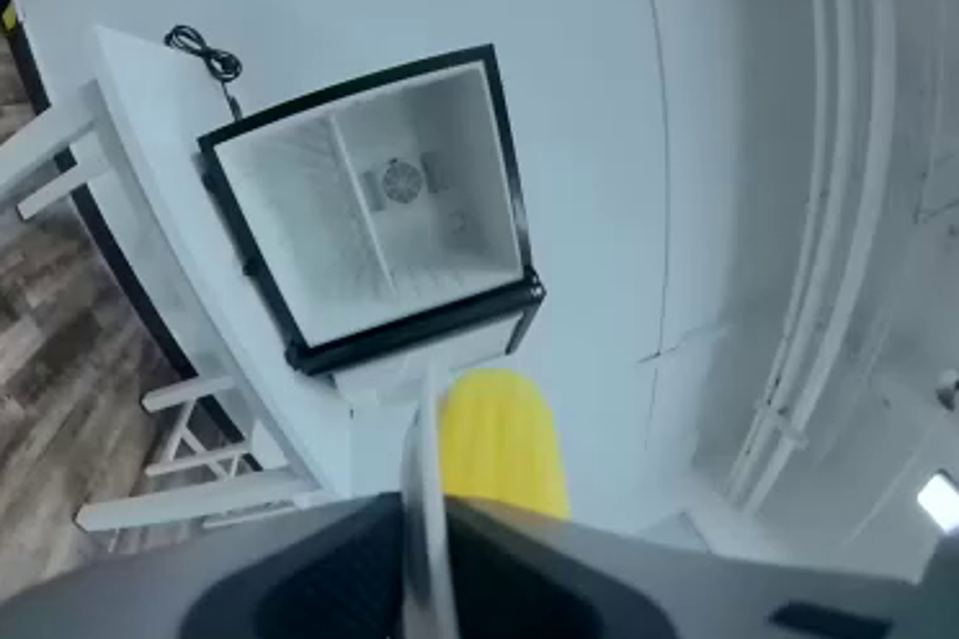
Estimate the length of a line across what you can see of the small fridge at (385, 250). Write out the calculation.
Actual size ~ 45.6 cm
Opposite edges: (342, 83), (413, 355)
Size in the image = sqrt((413 - 342)**2 + (355 - 83)**2) = 281 px
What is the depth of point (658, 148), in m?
1.32
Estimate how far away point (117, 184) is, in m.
1.02
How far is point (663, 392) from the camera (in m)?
2.05
